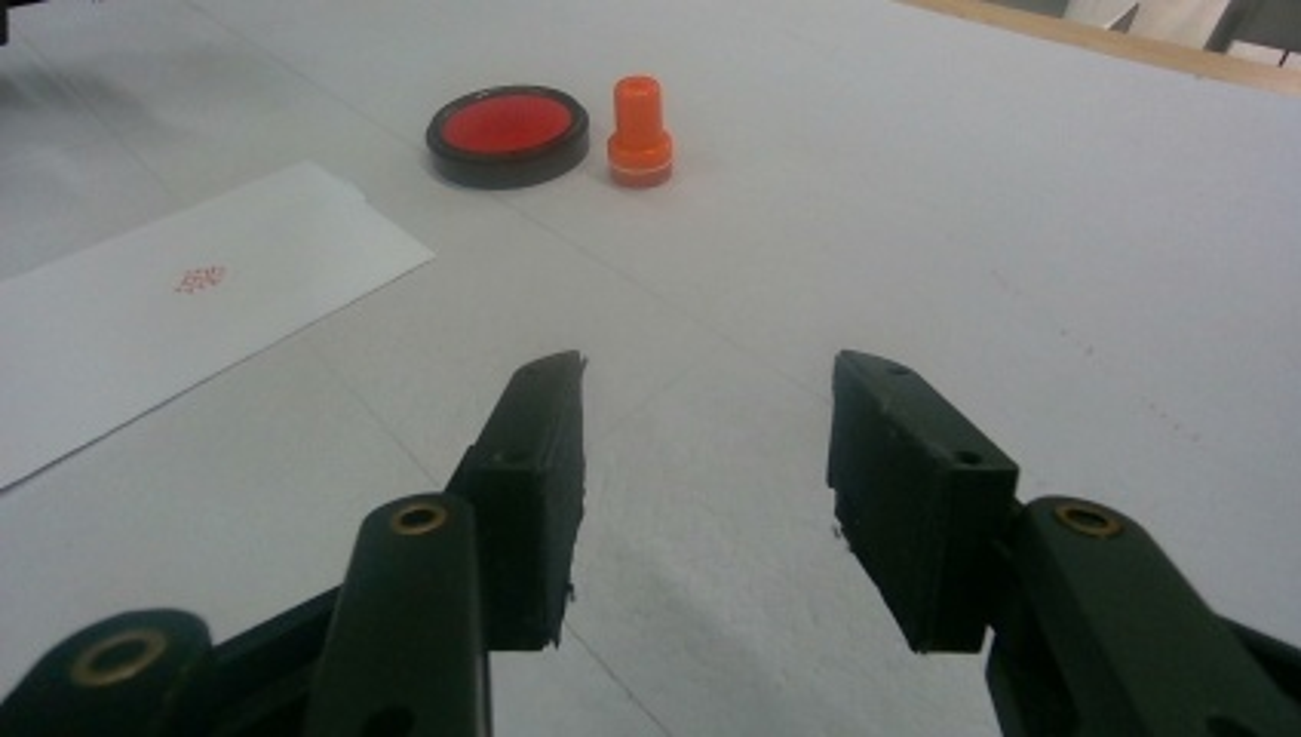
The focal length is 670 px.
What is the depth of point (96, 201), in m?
0.28
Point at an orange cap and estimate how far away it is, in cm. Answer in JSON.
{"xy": [639, 145], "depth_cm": 25.9}
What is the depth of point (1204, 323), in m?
0.20
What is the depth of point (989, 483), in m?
0.07
